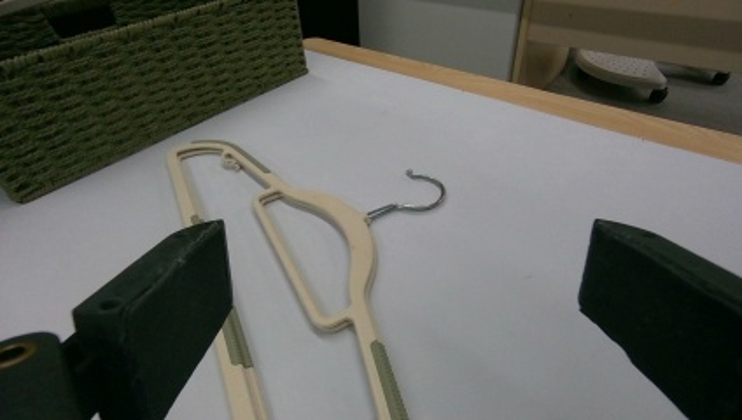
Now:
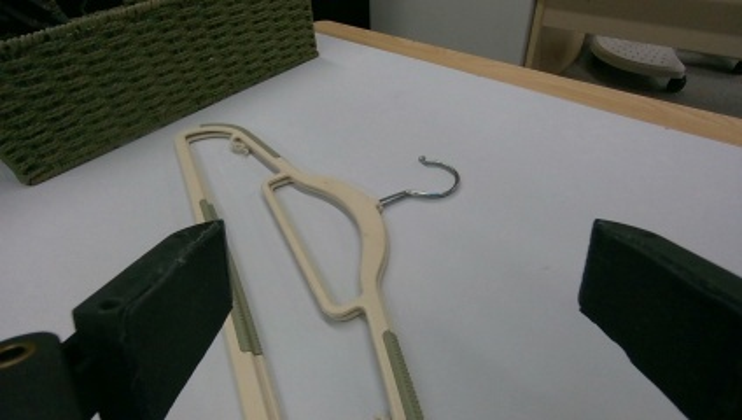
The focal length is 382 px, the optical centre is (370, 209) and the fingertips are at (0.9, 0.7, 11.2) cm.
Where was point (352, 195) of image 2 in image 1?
[341, 208]
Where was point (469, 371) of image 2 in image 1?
[457, 378]
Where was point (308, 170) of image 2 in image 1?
[298, 185]
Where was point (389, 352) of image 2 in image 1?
[377, 362]
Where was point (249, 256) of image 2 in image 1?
[240, 270]
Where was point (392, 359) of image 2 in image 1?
[380, 368]
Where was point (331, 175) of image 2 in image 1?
[320, 190]
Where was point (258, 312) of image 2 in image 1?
[248, 325]
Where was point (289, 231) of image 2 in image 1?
[279, 245]
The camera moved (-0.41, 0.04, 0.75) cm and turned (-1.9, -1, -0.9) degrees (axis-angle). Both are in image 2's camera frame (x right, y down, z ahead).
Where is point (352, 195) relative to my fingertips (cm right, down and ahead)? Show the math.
Same point in image 1: (341, 208)
Lens distortion: small
Corrected for the turn = (341, 208) rotated by (1.9, 1, 0.9) degrees = (348, 195)
Shift in x = 348 - 352 = -4 px, too small to triangulate
Depth by eye ~ 31.1 cm
Right of the camera = (x - centre x) * depth / focal length = (352 - 370) * 31.1 / 382 = -1.5 cm
Down from the camera = (y - centre y) * depth / focal length = (195 - 209) * 31.1 / 382 = -1.1 cm
From the fingertips = (right, down, depth) - fingertips = (-1.5, -1.1, 31.1) - (0.9, 0.7, 11.2) = (-2.4, -1.8, 19.9) cm
If I closed now, would that point be between the fingertips? no
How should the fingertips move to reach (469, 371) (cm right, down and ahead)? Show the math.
Same point in image 1: (457, 378)
Lens distortion: small
Corrected for the turn = (457, 378) rotated by (1.9, 1, 0.9) degrees = (460, 365)
Shift in x = 460 - 469 = -9 px, too small to triangulate
Depth by eye ~ 20.3 cm
Right of the camera = (x - centre x) * depth / focal length = (469 - 370) * 20.3 / 382 = 5.3 cm
Down from the camera = (y - centre y) * depth / focal length = (371 - 209) * 20.3 / 382 = 8.6 cm
From the fingertips = (right, down, depth) - fingertips = (5.3, 8.6, 20.3) - (0.9, 0.7, 11.2) = (4.4, 7.9, 9.1) cm
If I closed now, would that point be between the fingertips? no
